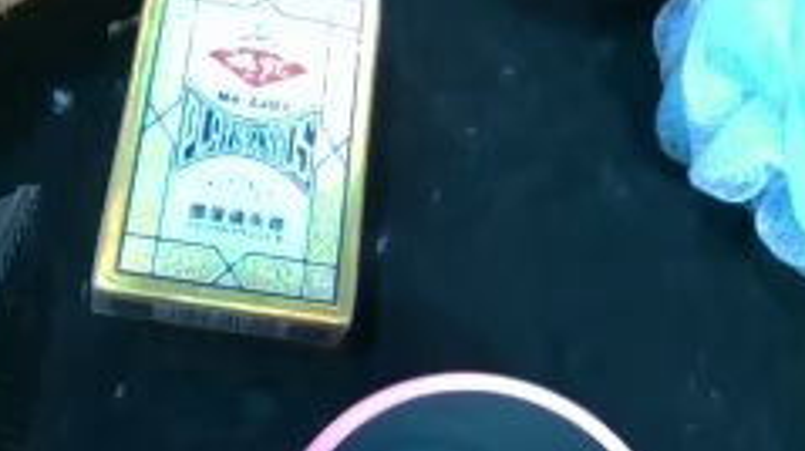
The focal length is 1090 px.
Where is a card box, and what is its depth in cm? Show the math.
Location: (240, 143)
Edge pixels: (122, 128), (364, 168)
Apparent size = sqrt((364 - 122)**2 + (168 - 128)**2) = 245 px
True size ~ 6.0 cm
Distance = focal length * true size / apparent size = 1090 * 6.0 / 245 = 26.7 cm
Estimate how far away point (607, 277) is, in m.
0.30
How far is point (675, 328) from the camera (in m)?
0.30
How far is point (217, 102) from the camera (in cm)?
26.9
